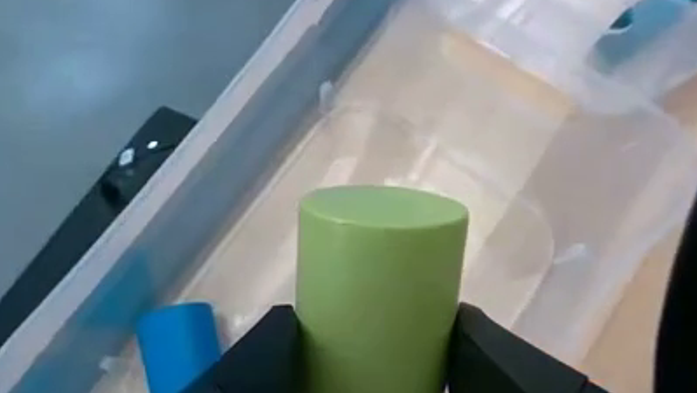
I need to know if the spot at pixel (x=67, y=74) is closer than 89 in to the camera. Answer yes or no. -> Yes.
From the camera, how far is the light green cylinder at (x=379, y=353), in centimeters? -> 8.9 cm.
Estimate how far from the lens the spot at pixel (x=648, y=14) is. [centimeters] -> 26.2 cm.
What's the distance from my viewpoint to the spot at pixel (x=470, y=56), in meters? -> 0.281 m.
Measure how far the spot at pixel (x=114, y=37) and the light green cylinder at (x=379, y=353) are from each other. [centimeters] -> 137.5 cm.
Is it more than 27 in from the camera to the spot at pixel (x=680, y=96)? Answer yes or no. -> No.
